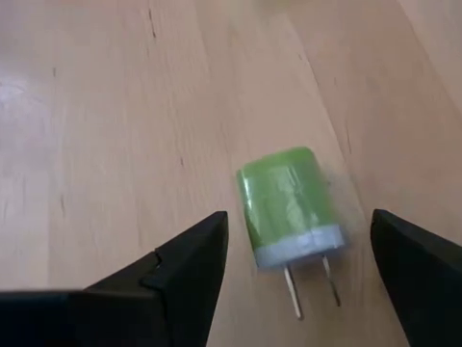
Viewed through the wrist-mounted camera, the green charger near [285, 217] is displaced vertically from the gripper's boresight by 10mm up.
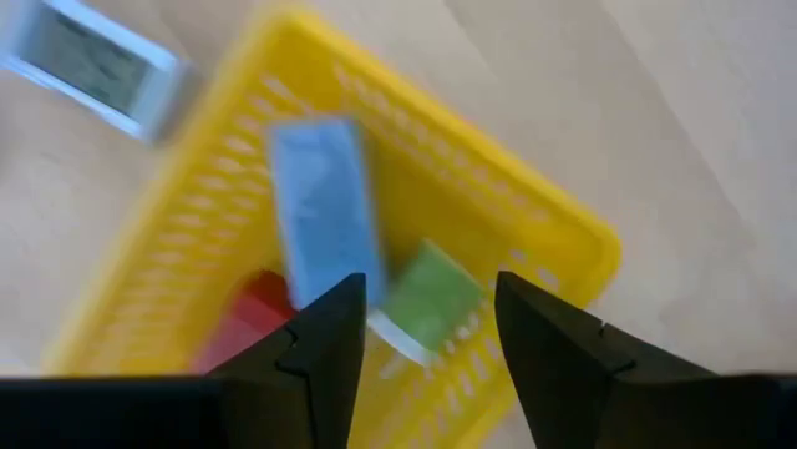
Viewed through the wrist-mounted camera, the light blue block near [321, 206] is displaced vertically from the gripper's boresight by 20mm up.
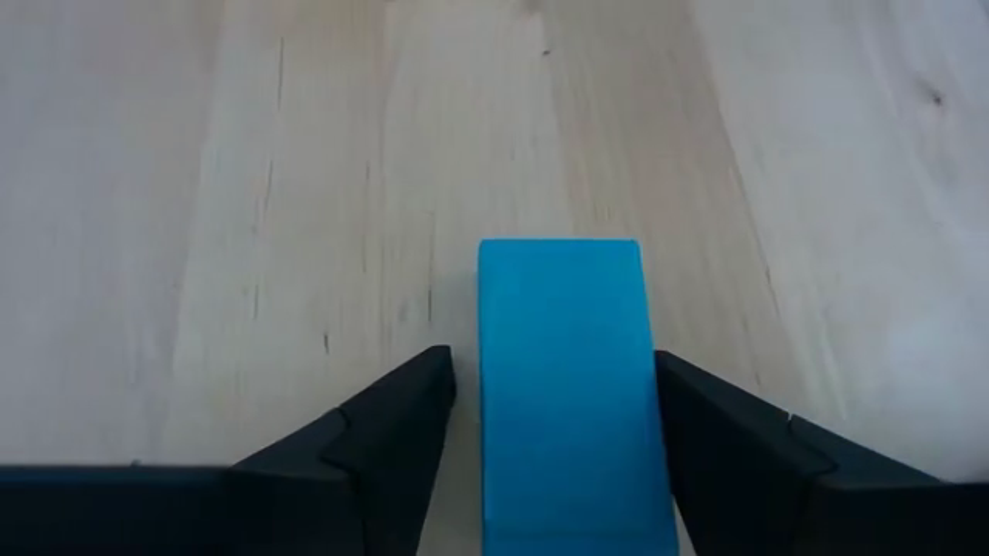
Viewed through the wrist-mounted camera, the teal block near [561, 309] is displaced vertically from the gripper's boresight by 20mm up.
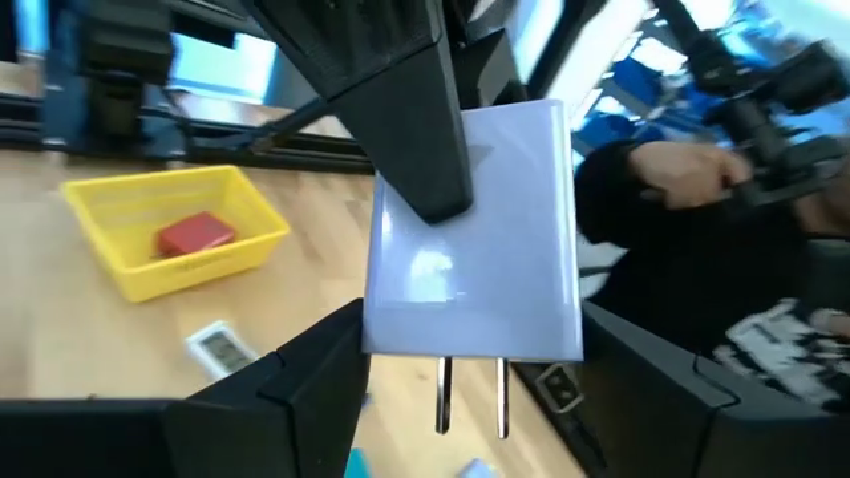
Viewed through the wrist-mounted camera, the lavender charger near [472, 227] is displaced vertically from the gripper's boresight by 27mm up.
